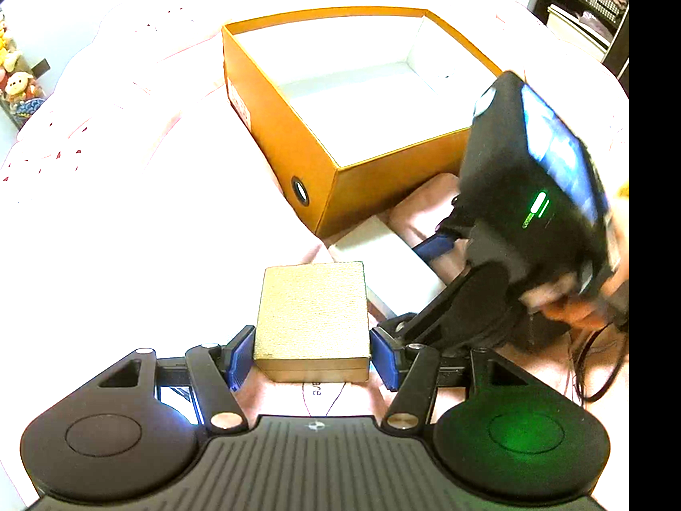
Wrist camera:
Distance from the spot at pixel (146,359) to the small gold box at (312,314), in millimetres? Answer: About 76 mm.
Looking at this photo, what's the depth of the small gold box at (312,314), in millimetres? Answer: About 135 mm.
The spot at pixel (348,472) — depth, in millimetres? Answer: About 45 mm.
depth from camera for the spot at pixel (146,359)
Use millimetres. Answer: About 81 mm.
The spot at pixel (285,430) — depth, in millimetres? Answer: About 57 mm.
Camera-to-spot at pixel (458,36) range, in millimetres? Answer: About 247 mm.
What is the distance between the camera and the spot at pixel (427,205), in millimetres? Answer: About 233 mm.
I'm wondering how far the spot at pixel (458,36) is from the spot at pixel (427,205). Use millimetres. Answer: About 224 mm.
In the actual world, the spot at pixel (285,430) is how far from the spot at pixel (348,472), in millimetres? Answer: About 18 mm.
